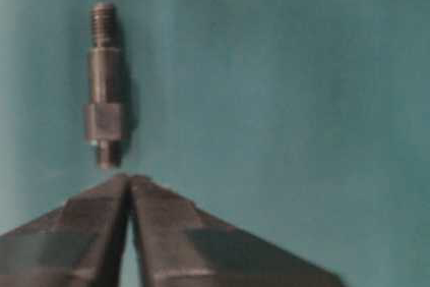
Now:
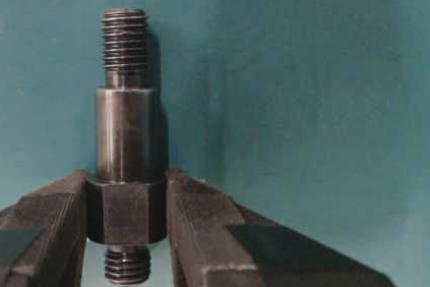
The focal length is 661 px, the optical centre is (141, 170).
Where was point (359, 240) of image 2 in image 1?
[229, 135]
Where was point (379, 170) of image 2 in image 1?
[237, 92]
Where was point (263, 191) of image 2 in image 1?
[171, 105]
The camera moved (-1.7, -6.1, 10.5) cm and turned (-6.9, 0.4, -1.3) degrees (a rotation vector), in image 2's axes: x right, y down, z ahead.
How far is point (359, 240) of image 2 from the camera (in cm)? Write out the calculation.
Match in image 1: (229, 135)
Lens distortion: small
Corrected for the turn = (229, 135) rotated by (6.9, -0.4, 1.3) degrees = (227, 56)
Parallax in y = 56 - 240 = -184 px
Pixels from centre = 56 - 170 = -114 px
Depth = (focal length × move down - pixels from centre × move ahead) / parallax = (661 × (-6.1) - (-114) × 10.5) / (-184) = (-4032.1 - (-1197)) / (-184) = -2835.1 / (-184) = 15.4 cm
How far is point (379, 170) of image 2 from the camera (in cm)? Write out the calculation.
Match in image 1: (237, 92)
Lens distortion: small
Corrected for the turn = (237, 92) rotated by (6.9, -0.4, 1.3) degrees = (237, 12)
Parallax in y = 12 - 170 = -158 px
Pixels from centre = 12 - 170 = -158 px
Depth = (focal length × move down - pixels from centre × move ahead) / parallax = (661 × (-6.1) - (-158) × 10.5) / (-158) = (-4032.1 - (-1659)) / (-158) = -2373.1 / (-158) = 15.0 cm
